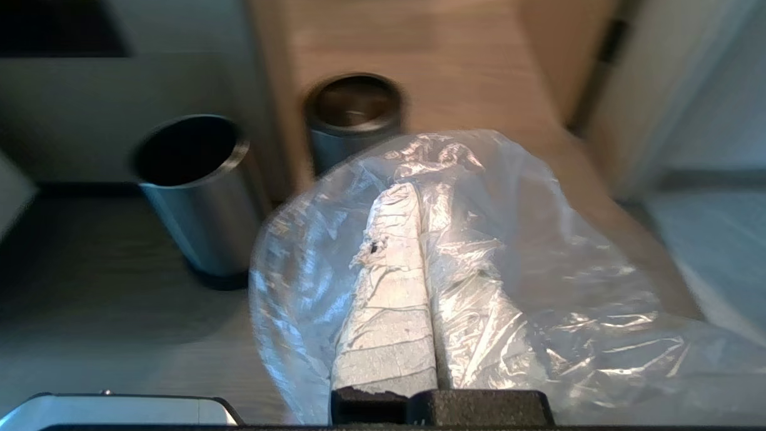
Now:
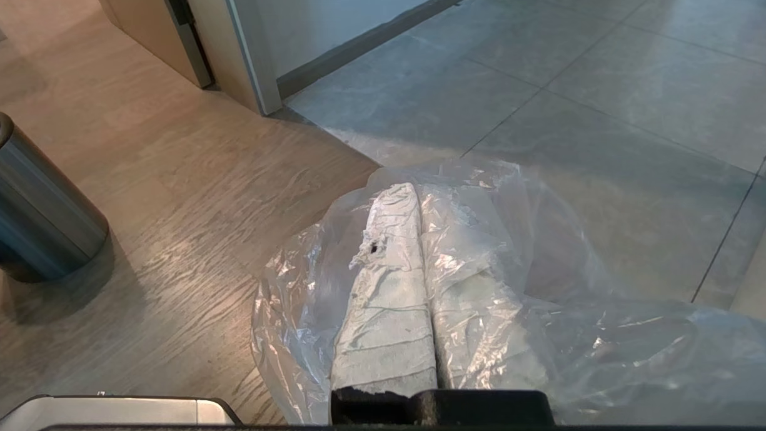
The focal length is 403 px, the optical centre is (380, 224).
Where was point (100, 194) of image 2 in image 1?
hidden
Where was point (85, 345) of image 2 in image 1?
[201, 308]
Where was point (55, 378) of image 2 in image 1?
[171, 332]
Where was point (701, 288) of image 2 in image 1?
out of view
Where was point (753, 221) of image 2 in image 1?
out of view
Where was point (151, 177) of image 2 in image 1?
hidden
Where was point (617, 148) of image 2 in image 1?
out of view
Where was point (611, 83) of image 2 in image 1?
out of view
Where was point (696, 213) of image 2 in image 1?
out of view
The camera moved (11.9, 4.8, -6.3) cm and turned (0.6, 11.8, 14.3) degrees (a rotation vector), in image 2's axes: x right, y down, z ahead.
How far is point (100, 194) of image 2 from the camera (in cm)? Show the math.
In image 1: hidden, so can't triangulate
Depth by eye ≈ 108.2 cm
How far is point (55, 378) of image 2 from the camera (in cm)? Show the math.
In image 1: (171, 332)
Lens distortion: small
With the camera's turn undone = (171, 332) rotated by (-0.6, -11.8, -14.3) degrees = (92, 418)
Parallax in y = 418 - 378 = 40 px
Pixels from centre = 418 - 224 = 194 px
Depth = (focal length × move down - pixels from centre × move ahead) / parallax = (403 × 4.8 - 194 × (-6.3)) / 40 = (1934.4 - (-1222.2)) / 40 = 3156.6 / 40 = 78.9 cm
